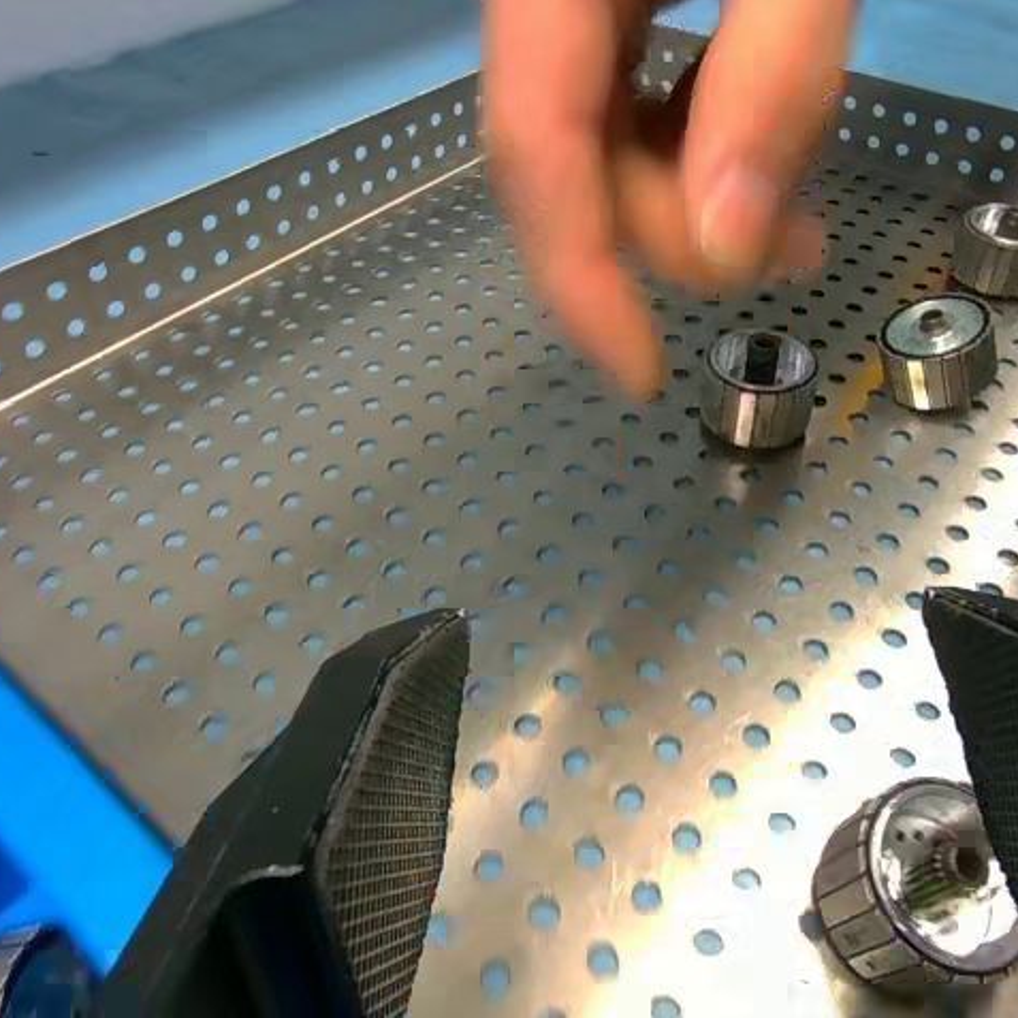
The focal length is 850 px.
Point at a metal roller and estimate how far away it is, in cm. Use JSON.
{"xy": [937, 344], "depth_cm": 28.6}
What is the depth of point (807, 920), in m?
0.175
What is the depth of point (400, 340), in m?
0.308
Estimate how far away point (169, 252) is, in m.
0.317
